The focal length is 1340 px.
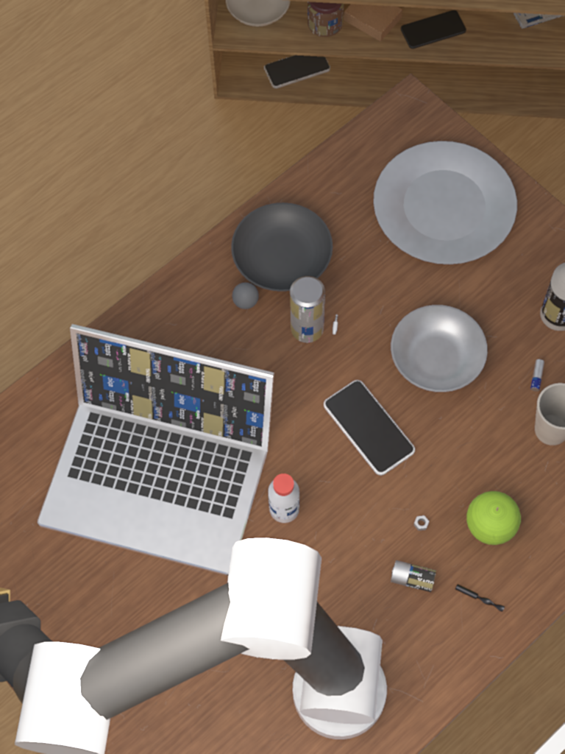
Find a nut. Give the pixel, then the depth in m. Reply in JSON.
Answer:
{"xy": [424, 520], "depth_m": 2.029}

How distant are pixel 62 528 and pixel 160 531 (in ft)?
0.485

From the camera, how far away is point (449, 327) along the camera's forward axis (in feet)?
7.069

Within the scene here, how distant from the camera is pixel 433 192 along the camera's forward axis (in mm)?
2266

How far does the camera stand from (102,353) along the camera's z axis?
1988 mm

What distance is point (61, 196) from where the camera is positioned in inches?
123.71

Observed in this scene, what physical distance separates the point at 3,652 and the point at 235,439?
1.901 ft

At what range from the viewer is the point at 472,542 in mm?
2020

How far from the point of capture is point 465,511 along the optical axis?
2.040 metres

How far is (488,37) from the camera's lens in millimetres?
3074

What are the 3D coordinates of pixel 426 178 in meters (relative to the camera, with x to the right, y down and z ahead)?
(0.244, -0.336, 2.277)

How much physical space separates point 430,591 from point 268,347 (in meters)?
0.471

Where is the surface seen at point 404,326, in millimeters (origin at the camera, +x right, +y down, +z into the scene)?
(194, -80, 2139)

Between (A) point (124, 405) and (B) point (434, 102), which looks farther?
(B) point (434, 102)

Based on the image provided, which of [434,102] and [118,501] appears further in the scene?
[434,102]

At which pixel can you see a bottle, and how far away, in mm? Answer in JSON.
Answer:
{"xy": [284, 498], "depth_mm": 1954}

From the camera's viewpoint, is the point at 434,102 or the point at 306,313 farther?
the point at 434,102

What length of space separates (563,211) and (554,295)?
234 mm

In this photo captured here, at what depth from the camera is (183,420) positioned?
2064mm
